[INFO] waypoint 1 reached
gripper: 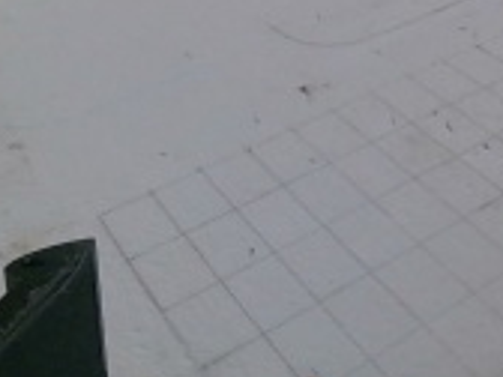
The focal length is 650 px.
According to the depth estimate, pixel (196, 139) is 0.249 m from the camera.
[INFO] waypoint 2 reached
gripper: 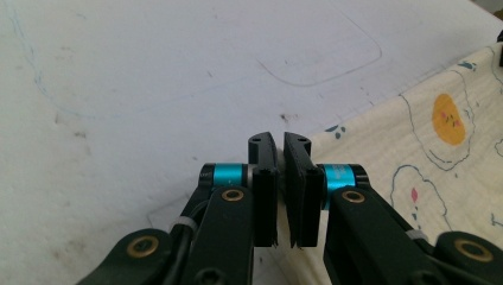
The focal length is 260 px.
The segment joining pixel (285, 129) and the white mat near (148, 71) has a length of 0.094 m.
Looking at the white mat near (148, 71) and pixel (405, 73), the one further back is pixel (405, 73).
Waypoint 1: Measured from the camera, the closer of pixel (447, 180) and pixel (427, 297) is pixel (427, 297).
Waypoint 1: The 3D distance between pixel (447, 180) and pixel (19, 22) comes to 0.216 m.
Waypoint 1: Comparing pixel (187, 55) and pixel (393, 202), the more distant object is pixel (187, 55).
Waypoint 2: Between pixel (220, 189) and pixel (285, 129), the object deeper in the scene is pixel (285, 129).
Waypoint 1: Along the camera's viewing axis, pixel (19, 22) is 0.320 m out.
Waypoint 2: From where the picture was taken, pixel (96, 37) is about 0.167 m away.
